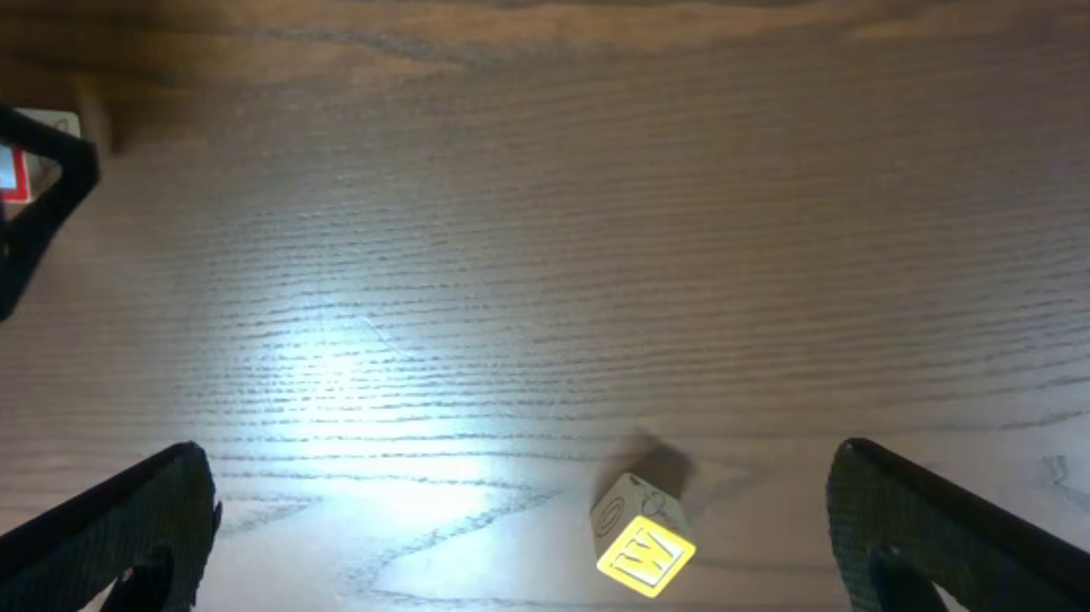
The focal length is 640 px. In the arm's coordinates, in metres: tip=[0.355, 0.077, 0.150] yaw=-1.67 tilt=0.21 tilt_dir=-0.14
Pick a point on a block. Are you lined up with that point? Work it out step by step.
Block: at (642, 536)
Where the gripper would land: (511, 257)
Gap right in the picture ~ 0.052 m
Gap up in the picture ~ -0.107 m
Picture right, in the arm's axes = (cos(yaw), sin(yaw)) = (cos(-1.67), sin(-1.67)) = (-0.099, -0.995)
Picture up, in the arm's axes = (-sin(yaw), cos(yaw)) = (0.995, -0.099)
Move = gap right * picture right + gap up * picture up = 0.052 * (-0.099, -0.995) + (-0.107) * (0.995, -0.099) = (-0.112, -0.041) m
New position = tip + move = (0.355, 0.077) + (-0.112, -0.041) = (0.243, 0.036) m
Length of the move = sqrt((-0.112)**2 + (-0.041)**2) = 0.119 m
Lined up (within 0.02 m)? 0.119 >= 0.02, so no
